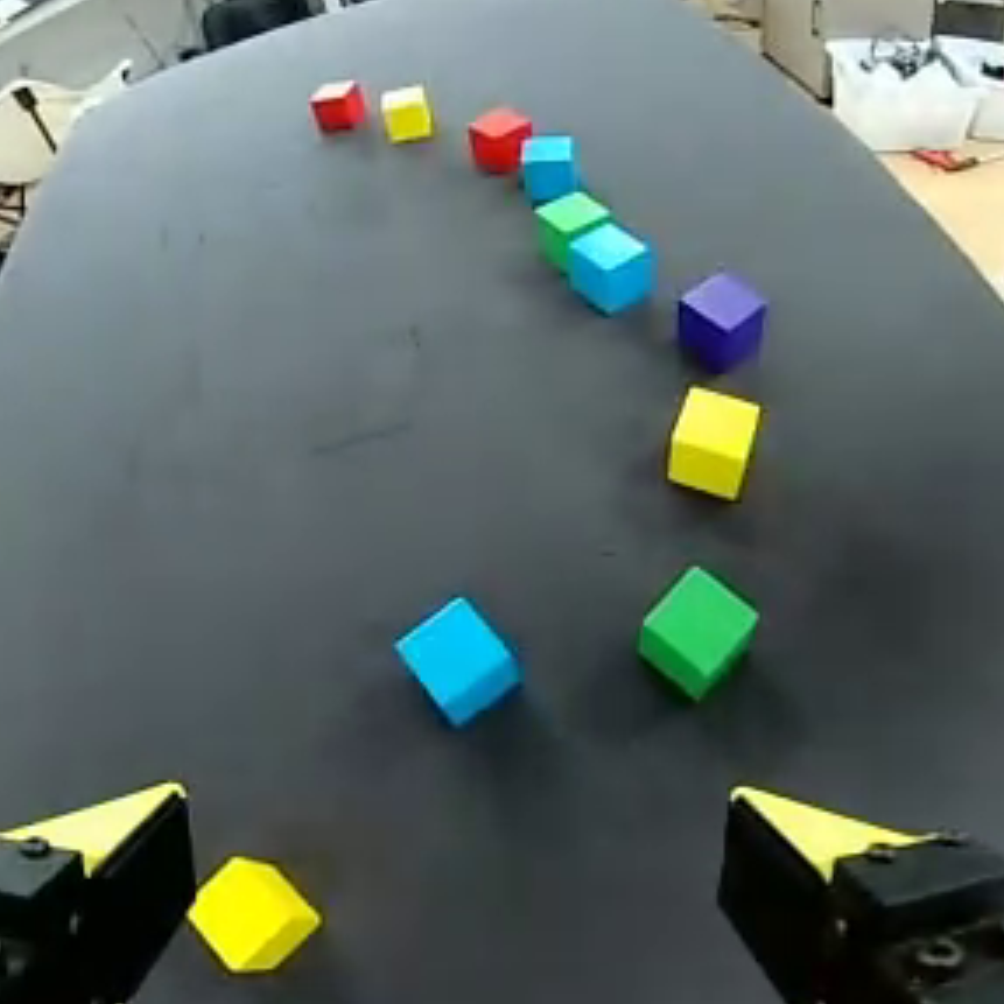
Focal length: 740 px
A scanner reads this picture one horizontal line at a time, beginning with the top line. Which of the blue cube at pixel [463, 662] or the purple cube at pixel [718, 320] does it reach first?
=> the purple cube
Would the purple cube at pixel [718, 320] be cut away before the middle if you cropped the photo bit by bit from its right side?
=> yes
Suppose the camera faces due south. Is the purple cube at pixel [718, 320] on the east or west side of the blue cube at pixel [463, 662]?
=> west
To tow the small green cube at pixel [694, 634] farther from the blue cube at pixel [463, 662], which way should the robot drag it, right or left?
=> right
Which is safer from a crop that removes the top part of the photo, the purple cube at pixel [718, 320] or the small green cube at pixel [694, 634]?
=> the small green cube
